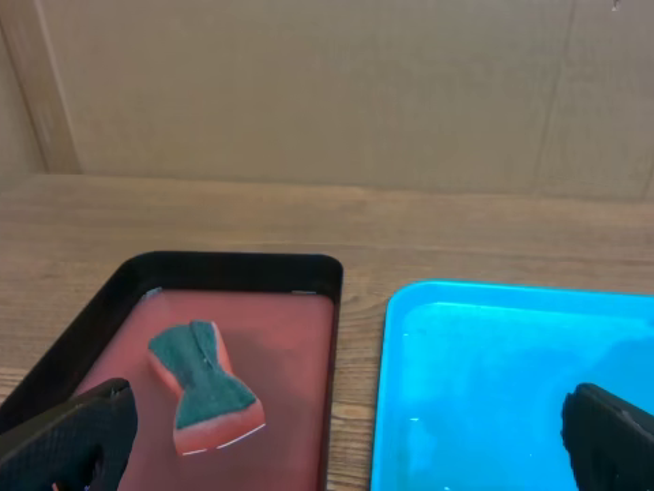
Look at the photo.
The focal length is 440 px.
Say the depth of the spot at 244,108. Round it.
About 61 centimeters
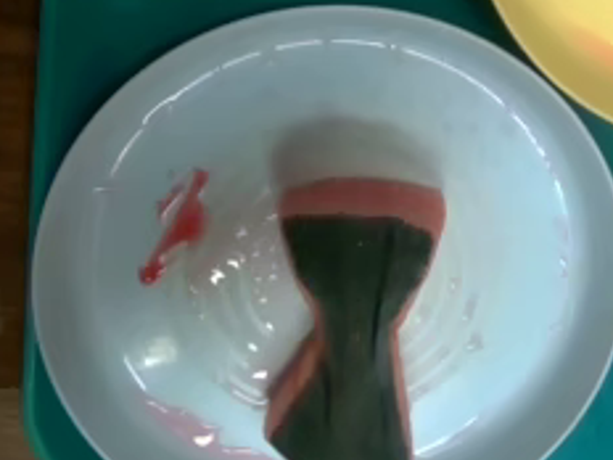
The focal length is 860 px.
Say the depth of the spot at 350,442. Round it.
About 28 centimeters
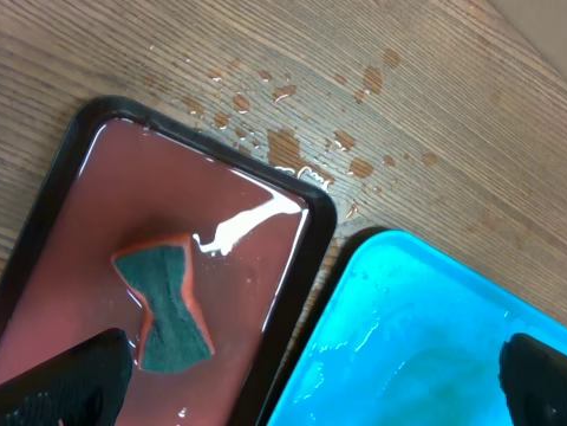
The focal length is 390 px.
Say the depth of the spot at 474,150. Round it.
About 38 centimeters
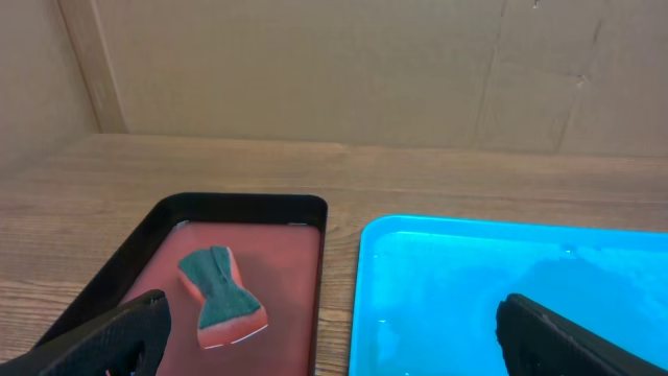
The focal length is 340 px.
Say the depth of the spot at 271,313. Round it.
About 29 centimeters
